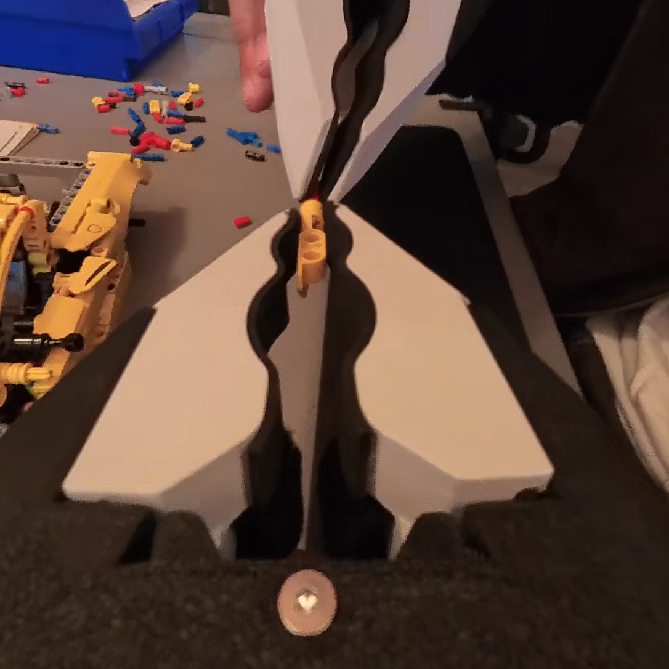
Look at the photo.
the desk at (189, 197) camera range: 33 centimeters.
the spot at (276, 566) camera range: 6 centimeters.
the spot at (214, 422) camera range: 7 centimeters.
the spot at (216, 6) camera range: 66 centimeters.
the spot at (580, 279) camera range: 29 centimeters.
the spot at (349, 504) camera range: 19 centimeters.
